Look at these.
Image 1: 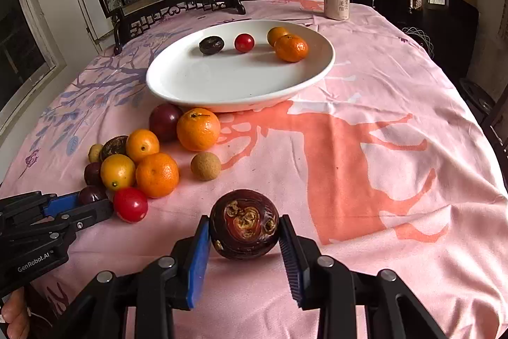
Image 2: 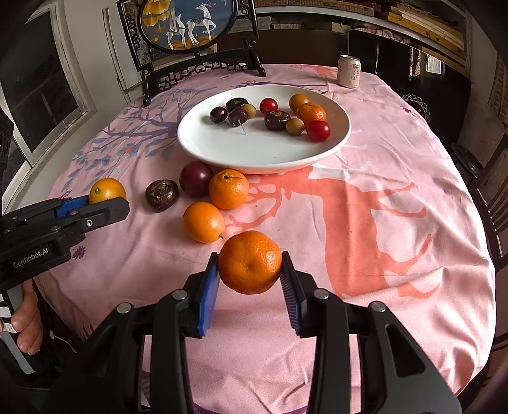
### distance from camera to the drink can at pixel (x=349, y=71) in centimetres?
36.5

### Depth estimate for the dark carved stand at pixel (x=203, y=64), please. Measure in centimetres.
48.7

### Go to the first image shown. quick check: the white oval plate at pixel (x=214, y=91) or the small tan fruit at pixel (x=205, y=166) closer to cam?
small tan fruit

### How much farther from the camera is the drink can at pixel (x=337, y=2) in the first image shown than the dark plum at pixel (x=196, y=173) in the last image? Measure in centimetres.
16.3

